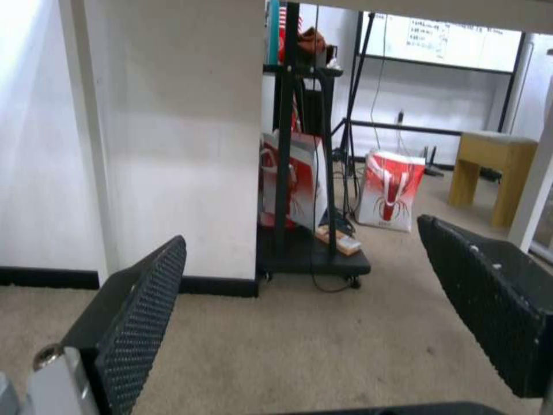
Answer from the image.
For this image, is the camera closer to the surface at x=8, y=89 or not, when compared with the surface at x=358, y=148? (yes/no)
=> Yes.
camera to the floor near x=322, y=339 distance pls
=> 807 mm.
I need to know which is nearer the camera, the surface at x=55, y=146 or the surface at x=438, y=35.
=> The surface at x=55, y=146.
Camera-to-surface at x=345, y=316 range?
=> 898 mm.
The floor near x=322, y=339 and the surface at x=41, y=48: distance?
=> 963 mm.
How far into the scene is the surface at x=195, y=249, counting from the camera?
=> 883 mm.
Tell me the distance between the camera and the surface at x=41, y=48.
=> 718 mm.
